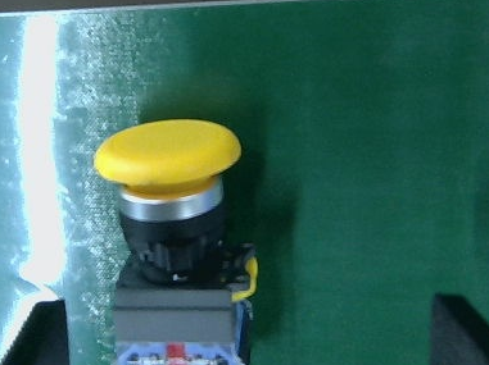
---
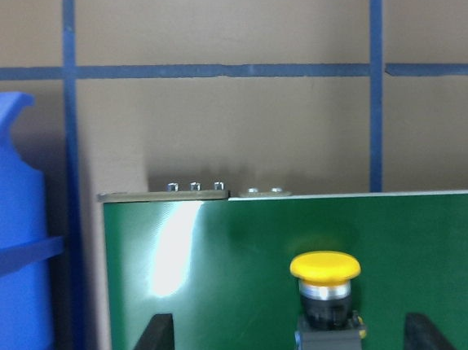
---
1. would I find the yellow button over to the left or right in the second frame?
Right
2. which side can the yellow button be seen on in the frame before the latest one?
Left
